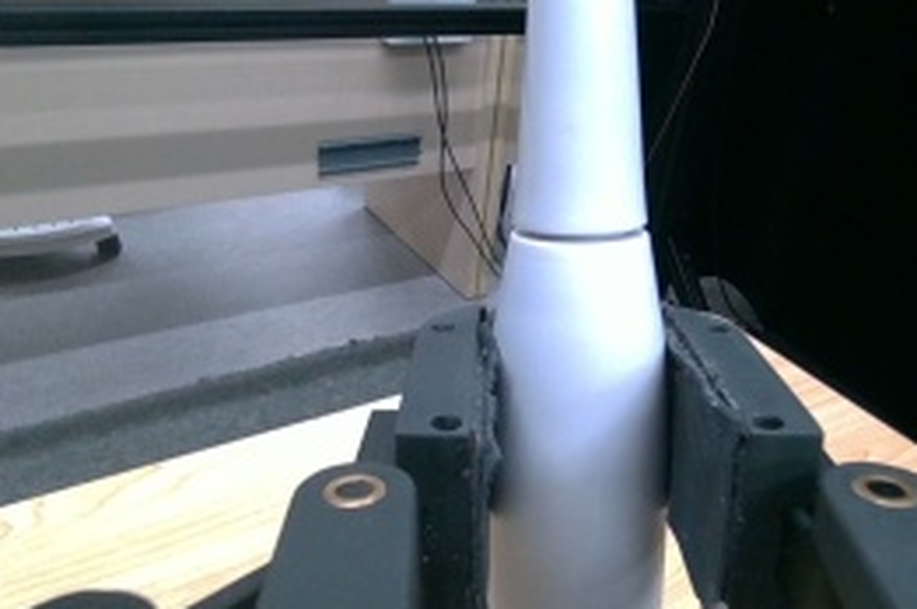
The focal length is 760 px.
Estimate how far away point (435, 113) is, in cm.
151.4
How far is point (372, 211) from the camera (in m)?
2.144
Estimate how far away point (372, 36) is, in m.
1.085
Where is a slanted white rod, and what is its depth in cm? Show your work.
Position in the image: (579, 323)
Opposite edges: (495, 327), (659, 330)
Size in the image = sqrt((659 - 495)^2 + (330 - 327)^2) = 164 px
Actual size ≈ 2.0 cm
Depth = focal length * actual size / size in the image = 760 * 2.0 / 164 = 9.3 cm
